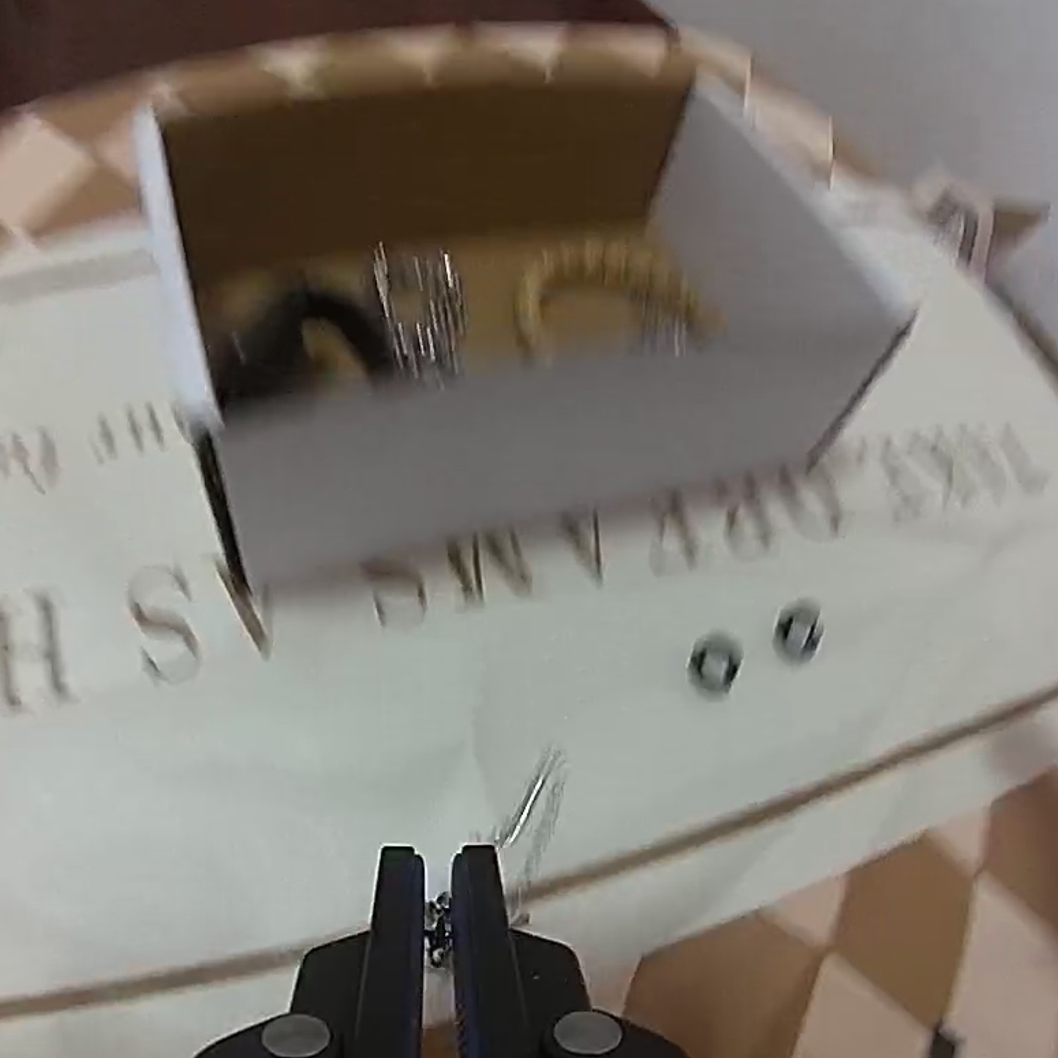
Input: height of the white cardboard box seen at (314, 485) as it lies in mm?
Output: 69
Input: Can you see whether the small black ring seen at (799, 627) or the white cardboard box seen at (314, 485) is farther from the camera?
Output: small black ring
